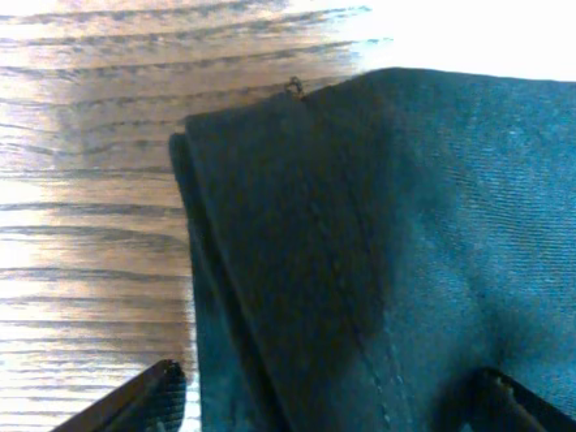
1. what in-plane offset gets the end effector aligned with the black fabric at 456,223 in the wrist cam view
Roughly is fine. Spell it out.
Two centimetres right, four centimetres up.
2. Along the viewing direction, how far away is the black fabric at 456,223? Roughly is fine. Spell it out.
Eight centimetres.
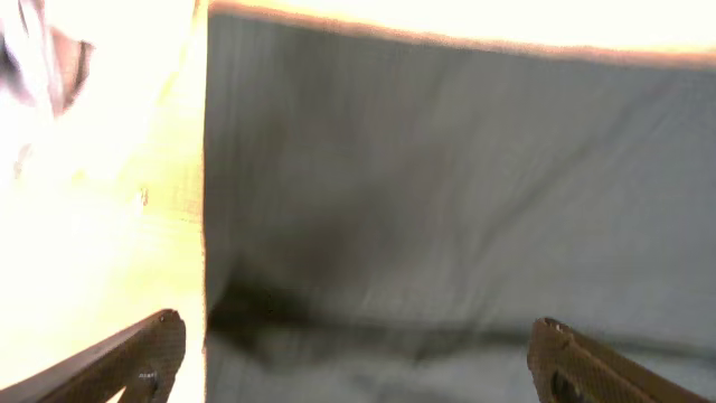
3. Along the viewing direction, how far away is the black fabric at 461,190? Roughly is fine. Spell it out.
Twenty-five centimetres.
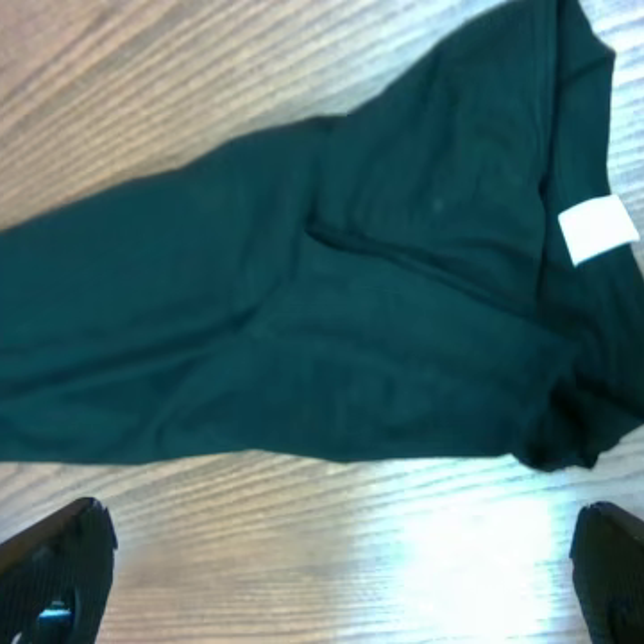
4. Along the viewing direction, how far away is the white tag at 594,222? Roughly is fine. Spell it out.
Thirty centimetres.
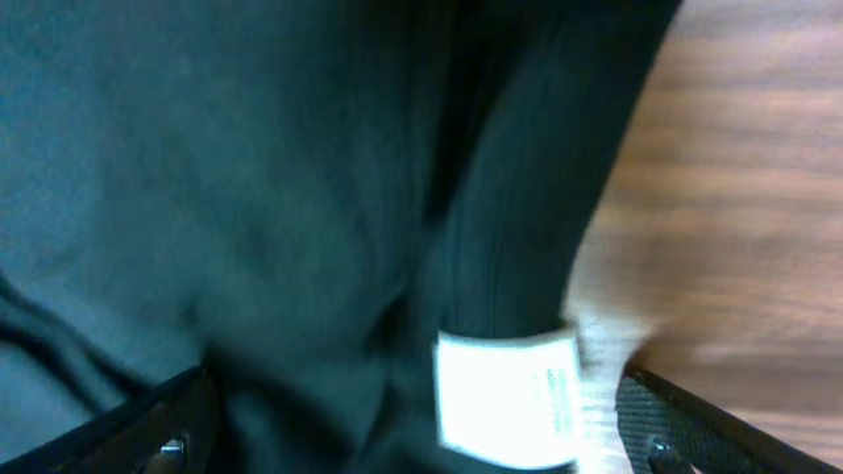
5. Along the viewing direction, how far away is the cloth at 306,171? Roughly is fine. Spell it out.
Eight centimetres.
